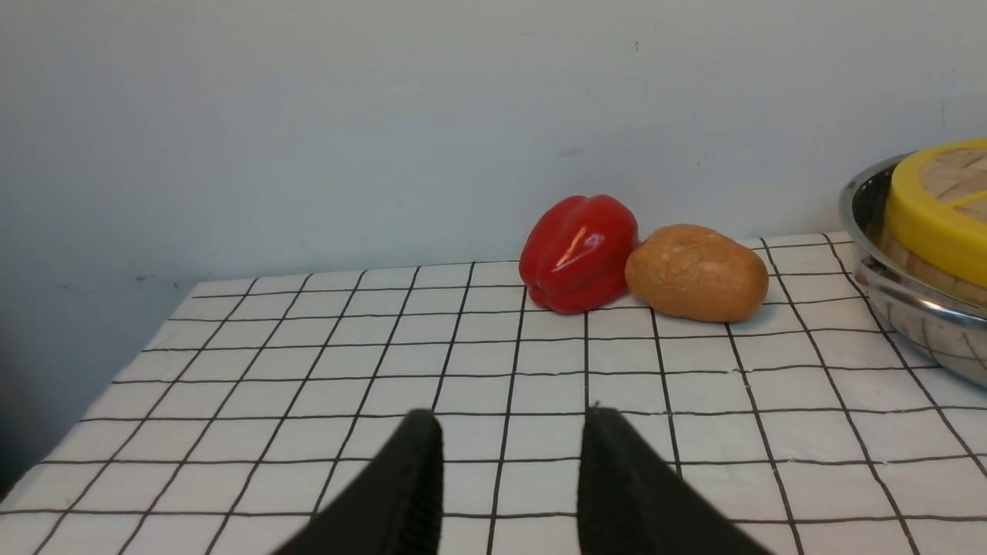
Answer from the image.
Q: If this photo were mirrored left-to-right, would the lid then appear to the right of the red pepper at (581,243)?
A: no
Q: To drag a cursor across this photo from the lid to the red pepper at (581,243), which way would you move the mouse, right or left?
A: left
